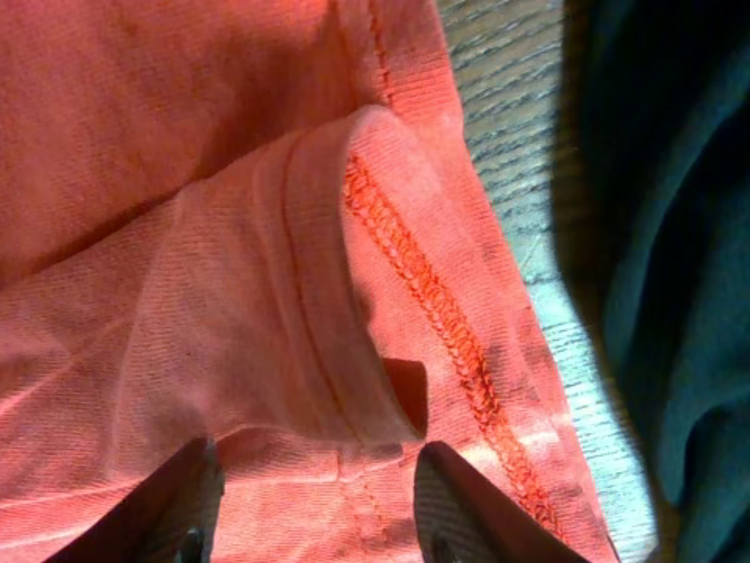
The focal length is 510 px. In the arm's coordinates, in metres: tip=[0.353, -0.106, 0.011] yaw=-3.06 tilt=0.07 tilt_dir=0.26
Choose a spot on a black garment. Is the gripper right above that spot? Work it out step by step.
Black garment: pixel (700, 124)
Going straight down, the gripper lands at: (318, 431)
Gap right in the image ~ 0.053 m
Gap up in the image ~ 0.062 m
Image right, in the arm's axes = (cos(yaw), sin(yaw)) = (cos(-3.06), sin(-3.06)) = (-0.997, -0.082)
Image up, in the arm's axes = (-sin(yaw), cos(yaw)) = (0.082, -0.997)
Move = gap right * image right + gap up * image up = 0.053 * (-0.997, -0.082) + 0.062 * (0.082, -0.997) = (-0.048, -0.066) m
Goal = tip + move = (0.353, -0.106) + (-0.048, -0.066) = (0.305, -0.172) m
Distance to move = sqrt((-0.048)**2 + (-0.066)**2) = 0.082 m
Lined up (within 0.02 m)? 0.082 >= 0.02, so no
